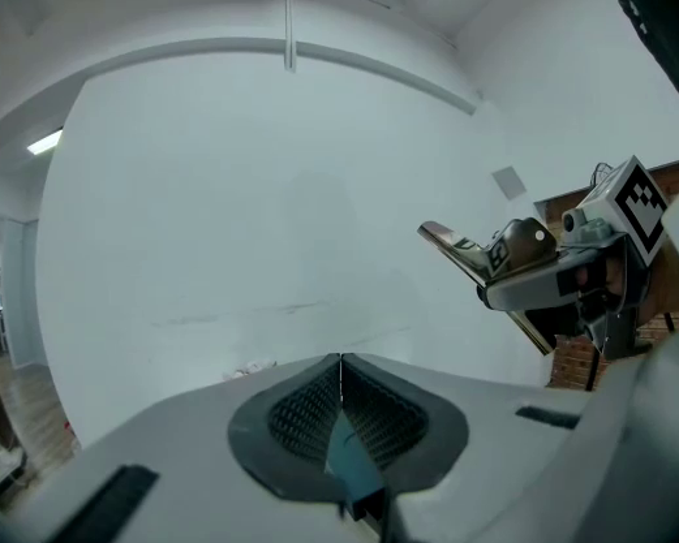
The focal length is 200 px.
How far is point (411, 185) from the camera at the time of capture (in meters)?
0.755

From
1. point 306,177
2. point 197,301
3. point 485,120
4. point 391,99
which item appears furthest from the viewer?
point 485,120

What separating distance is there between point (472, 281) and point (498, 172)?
0.793m

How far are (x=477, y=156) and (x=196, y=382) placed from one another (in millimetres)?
1735

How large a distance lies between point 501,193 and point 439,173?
2.006ft

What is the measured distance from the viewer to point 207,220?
1.681 feet

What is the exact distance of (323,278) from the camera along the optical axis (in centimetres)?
62.0

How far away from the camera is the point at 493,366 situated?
2.969 feet

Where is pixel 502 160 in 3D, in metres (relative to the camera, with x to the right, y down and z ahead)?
(1.119, -0.740, 0.998)

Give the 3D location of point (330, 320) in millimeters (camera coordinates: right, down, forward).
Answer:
(-29, 159, 620)

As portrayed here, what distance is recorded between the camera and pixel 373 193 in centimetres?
69.3

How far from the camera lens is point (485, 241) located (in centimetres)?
90.8

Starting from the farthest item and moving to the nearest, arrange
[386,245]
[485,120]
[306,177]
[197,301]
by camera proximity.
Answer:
[485,120]
[386,245]
[306,177]
[197,301]

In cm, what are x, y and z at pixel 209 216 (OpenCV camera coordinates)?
(-39.2, -16.1, 51.4)

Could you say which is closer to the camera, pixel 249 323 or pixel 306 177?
pixel 249 323

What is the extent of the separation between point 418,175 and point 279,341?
856 millimetres

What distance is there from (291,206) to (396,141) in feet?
1.878

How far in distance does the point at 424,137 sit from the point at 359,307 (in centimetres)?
87.9

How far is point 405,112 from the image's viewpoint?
0.788m

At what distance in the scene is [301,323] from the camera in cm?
59.2

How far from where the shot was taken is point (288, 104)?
600 millimetres

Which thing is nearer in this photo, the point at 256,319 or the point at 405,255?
the point at 256,319

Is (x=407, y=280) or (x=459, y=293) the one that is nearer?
(x=407, y=280)
